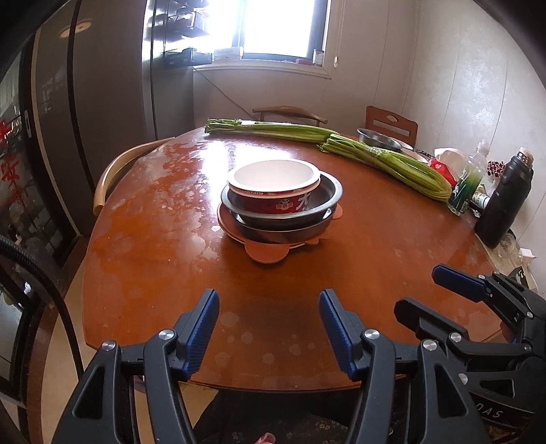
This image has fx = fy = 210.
(1) whether the spot at <136, 278> is farther from the viewer than the spot at <410, 300>
Return a boolean.
Solution: true
(2) whether the spot at <173, 224> is farther from the viewer than the spot at <223, 84>
Return a boolean.
Solution: false
(3) whether the spot at <392, 82> is farther from the viewer than the spot at <356, 150>
Return a boolean.
Solution: true
(4) Quick one: depth of the spot at <420, 111>?
Solution: ~95.7 centimeters
